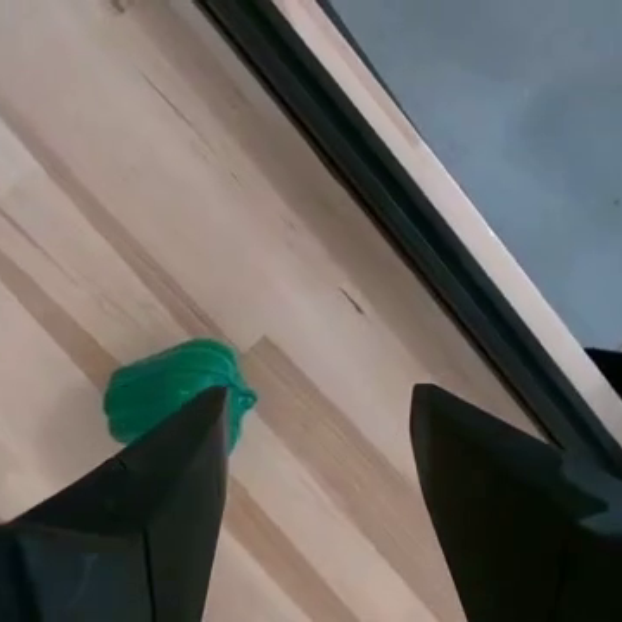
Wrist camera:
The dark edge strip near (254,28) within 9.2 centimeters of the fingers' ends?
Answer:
No.
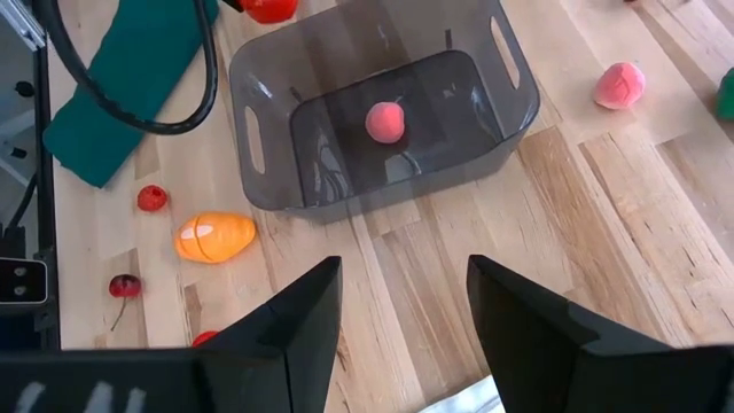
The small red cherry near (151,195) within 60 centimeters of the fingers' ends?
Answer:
Yes.
